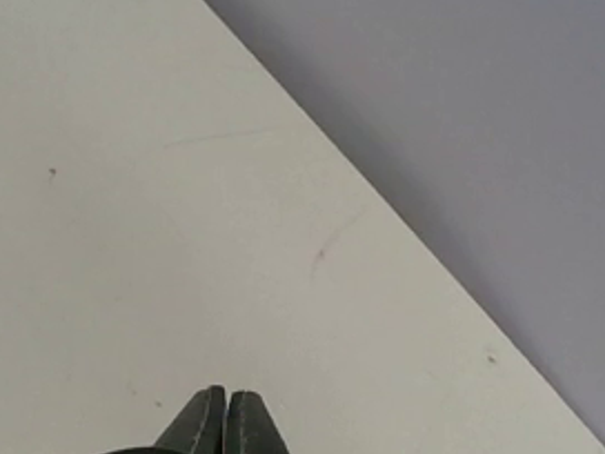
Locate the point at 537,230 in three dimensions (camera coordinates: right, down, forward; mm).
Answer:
(142, 3, 537)

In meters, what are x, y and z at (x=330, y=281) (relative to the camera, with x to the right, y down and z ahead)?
(0.017, 0.036, 0.558)

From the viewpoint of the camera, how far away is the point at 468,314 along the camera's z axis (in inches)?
23.06

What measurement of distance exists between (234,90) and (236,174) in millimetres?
63

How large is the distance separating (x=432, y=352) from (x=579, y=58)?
0.204 metres

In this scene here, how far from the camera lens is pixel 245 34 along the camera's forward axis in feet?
2.027

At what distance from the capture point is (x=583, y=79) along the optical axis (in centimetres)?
46.3

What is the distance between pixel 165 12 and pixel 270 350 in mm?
241

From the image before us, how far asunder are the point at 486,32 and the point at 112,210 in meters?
0.236

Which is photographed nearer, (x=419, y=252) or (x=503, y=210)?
(x=503, y=210)

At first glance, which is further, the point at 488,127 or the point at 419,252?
the point at 419,252

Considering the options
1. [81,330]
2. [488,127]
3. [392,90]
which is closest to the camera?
[81,330]

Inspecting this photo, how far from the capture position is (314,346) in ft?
1.755

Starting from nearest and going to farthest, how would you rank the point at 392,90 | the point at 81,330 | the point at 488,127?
the point at 81,330
the point at 488,127
the point at 392,90

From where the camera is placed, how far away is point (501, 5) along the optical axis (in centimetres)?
47.3

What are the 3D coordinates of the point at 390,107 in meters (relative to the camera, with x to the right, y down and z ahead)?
(0.055, -0.074, 0.568)

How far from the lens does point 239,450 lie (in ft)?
0.361

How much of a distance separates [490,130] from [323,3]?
0.434 ft

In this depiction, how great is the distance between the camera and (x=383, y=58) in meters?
0.551

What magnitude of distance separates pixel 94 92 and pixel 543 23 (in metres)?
0.270

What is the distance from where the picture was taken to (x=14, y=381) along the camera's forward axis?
1.513ft

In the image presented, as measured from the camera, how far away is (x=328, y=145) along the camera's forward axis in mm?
601
